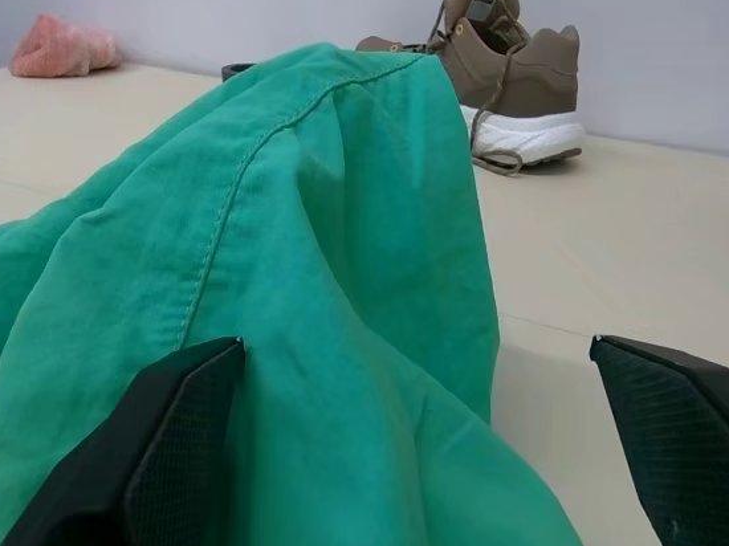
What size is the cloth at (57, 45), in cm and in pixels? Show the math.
Actual size ≈ 11.5 cm
Opposite edges: (19, 45), (114, 45)
Size in pixels = 114 - 19 = 95 px
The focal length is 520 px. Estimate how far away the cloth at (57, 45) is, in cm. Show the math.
Distance = focal length × actual size / size in pixels = 520 × 11.5 / 95 = 62.9 cm
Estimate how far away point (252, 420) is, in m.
0.098
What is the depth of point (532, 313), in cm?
28.3
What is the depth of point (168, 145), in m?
0.126
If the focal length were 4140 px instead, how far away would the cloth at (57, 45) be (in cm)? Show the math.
Distance = focal length × actual size / size in pixels = 4140 × 11.5 / 95 = 501.2 cm
